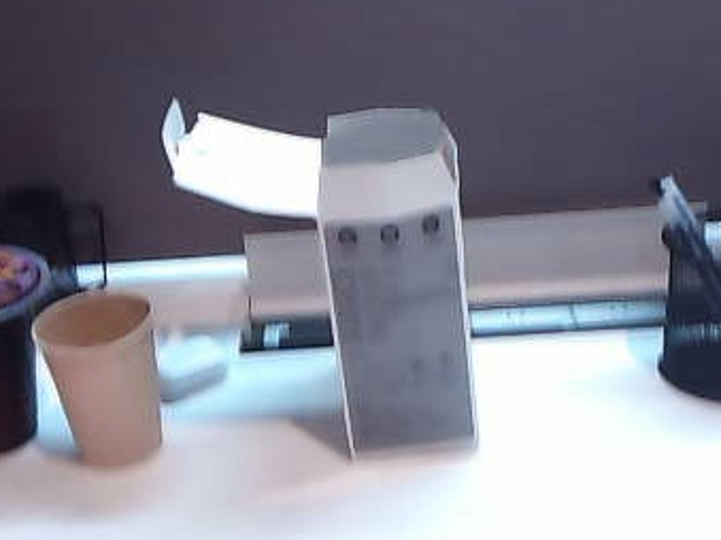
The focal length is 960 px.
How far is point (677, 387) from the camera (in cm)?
64.4
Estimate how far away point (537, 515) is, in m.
0.542
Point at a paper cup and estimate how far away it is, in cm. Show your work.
Pixel: (90, 347)
Endpoints: (89, 291), (105, 467)
Size in pixels = sqrt((105 - 89)^2 + (467 - 291)^2) = 177 px
Actual size ≈ 11.2 cm
Depth = focal length * actual size / size in pixels = 960 * 11.2 / 177 = 60.7 cm
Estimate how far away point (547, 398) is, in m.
0.644
